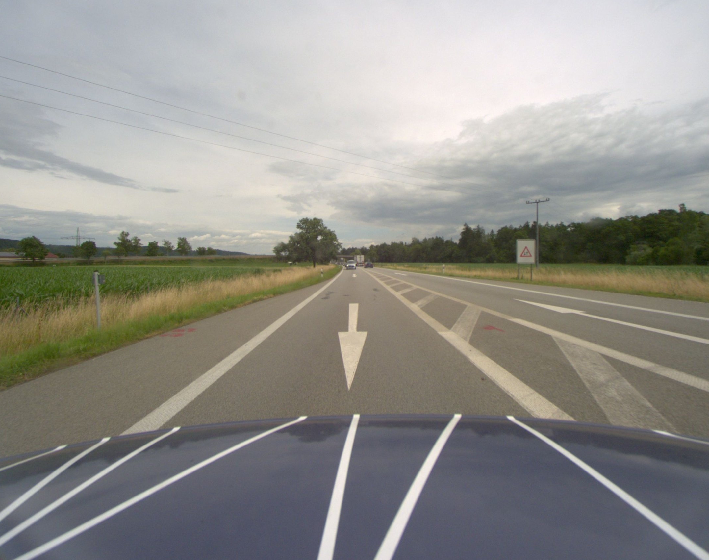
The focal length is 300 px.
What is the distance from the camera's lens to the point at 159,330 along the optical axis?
7.51m

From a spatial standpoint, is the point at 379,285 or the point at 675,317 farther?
the point at 379,285

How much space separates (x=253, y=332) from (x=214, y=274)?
24.0 meters

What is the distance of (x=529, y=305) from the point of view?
9610mm

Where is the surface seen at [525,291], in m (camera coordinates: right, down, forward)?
(7.58, 0.47, 13.23)

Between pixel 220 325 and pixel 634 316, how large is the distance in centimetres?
1076

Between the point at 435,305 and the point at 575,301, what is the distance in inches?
182

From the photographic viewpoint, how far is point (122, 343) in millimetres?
6222

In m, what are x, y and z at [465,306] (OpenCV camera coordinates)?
(3.60, 0.85, 9.74)

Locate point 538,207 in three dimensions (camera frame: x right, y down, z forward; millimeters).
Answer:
(29052, -11521, 46534)

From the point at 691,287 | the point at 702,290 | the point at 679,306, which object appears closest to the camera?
the point at 679,306

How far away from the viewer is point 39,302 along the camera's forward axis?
12.3m

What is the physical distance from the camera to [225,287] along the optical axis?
1891 centimetres

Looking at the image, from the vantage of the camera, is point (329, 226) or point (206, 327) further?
point (329, 226)

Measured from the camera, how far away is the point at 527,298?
11.2 metres

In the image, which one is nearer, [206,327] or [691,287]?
[206,327]

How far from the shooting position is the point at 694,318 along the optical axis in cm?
707

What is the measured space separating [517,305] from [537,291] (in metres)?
4.37

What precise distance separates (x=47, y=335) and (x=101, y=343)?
10.8ft

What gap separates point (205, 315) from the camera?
31.2 feet

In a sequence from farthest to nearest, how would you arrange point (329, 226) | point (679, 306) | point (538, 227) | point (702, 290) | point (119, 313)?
point (329, 226), point (538, 227), point (702, 290), point (119, 313), point (679, 306)

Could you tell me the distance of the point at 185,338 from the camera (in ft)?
23.0

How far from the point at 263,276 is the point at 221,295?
14.0 metres
